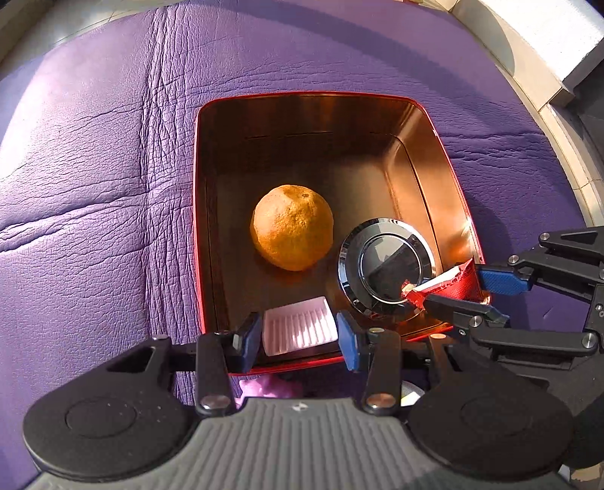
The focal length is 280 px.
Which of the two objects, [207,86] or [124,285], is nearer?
[124,285]

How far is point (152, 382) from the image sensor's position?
6.3 centimetres

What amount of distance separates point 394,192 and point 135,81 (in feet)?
1.09

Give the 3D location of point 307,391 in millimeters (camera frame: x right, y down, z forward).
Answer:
(4, 103, 192)

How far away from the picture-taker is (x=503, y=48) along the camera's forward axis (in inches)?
16.66

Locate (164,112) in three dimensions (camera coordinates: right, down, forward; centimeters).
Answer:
(-14.6, -14.8, 25.1)

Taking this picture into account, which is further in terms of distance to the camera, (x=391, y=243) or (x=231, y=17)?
(x=231, y=17)

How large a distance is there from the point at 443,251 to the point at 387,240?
5.2cm

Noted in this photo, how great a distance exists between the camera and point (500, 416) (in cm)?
4.6

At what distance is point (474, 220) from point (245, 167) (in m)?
0.23

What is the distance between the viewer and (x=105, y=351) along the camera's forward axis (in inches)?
7.10

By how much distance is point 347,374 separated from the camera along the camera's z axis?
20.0cm

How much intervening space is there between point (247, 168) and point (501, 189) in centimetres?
29.3

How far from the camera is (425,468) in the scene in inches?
1.55

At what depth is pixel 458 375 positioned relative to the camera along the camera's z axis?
65 millimetres

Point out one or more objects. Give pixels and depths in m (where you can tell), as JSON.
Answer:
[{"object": "orange", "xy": [292, 225], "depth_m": 0.169}, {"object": "mirror-polished chrome disc", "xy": [384, 264]}, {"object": "glossy metal tin", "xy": [426, 158], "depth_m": 0.209}]

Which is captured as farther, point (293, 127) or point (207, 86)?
point (207, 86)

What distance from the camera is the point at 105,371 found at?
6.3cm
